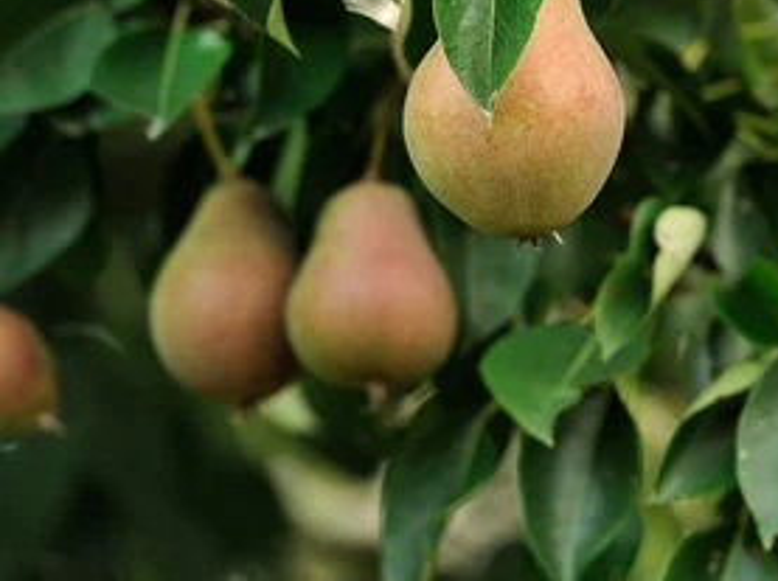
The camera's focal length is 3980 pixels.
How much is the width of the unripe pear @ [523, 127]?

approximately 0.07 m

